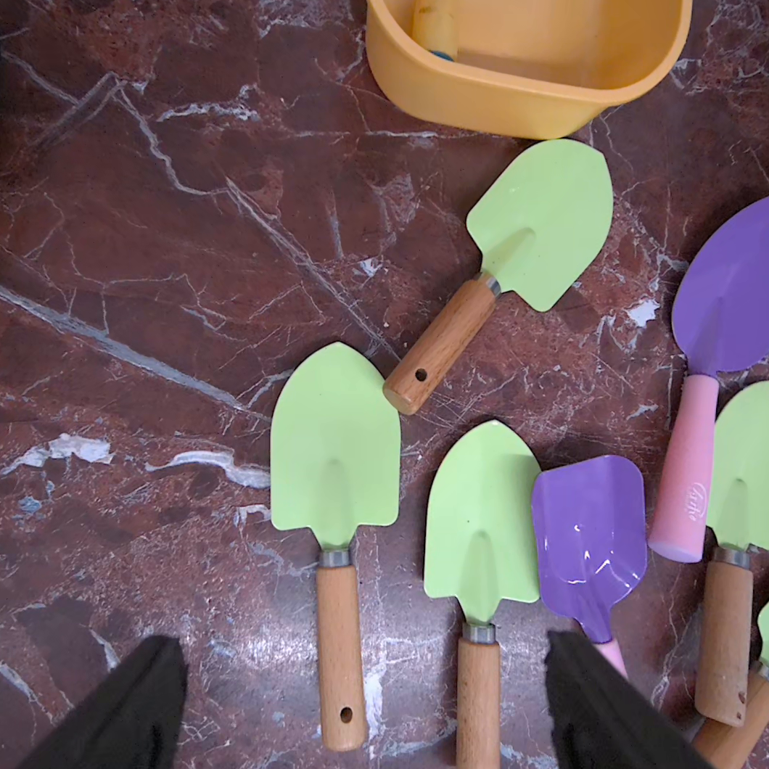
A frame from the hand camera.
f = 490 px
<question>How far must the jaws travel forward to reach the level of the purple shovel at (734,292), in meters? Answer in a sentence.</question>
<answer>The fingertips would draw even with the purple shovel at (734,292) after a forward move of 0.23m.</answer>
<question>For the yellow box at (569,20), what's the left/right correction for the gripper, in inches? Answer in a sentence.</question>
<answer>Taken left-right from the claw, the yellow box at (569,20) is located 5in to the right.</answer>
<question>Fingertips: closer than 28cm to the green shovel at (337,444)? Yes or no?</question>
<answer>Yes</answer>
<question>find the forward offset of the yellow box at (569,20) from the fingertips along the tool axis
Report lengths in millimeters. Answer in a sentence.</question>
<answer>The gripper's remaining advance to be level with the yellow box at (569,20) is 294mm.</answer>
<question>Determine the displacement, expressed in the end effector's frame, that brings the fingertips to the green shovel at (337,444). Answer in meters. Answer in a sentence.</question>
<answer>In the end effector's own frame, reaching the green shovel at (337,444) takes a move of 0.01m to the left, 0.06m down and 0.17m forward.</answer>
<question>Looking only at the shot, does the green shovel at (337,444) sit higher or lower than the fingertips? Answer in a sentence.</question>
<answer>The green shovel at (337,444) is higher in the shot.</answer>
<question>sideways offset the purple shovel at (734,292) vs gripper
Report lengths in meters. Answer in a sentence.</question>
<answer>With respect to the gripper tips, the lateral displacement of the purple shovel at (734,292) is 0.23m to the right.</answer>
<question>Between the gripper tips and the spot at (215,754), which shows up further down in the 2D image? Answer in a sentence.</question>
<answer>The spot at (215,754) is further down in the 2D image.</answer>
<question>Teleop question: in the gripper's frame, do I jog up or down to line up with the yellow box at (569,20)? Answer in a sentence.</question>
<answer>In the gripper frame, pointing straight at the yellow box at (569,20) requires the gripper to move up.</answer>
